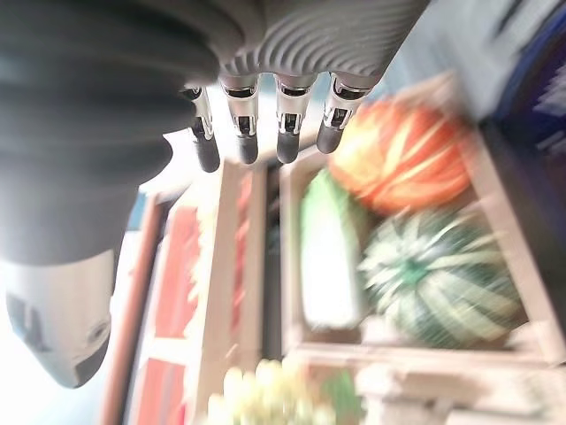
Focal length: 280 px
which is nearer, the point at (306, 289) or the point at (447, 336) The point at (447, 336).
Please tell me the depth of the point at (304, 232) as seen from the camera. 60.9 centimeters.
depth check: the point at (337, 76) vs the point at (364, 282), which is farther The point at (364, 282).
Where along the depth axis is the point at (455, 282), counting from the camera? 37.1 centimeters.
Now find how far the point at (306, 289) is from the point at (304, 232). 12.4 centimeters.
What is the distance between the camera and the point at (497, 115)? 48.4 centimeters.
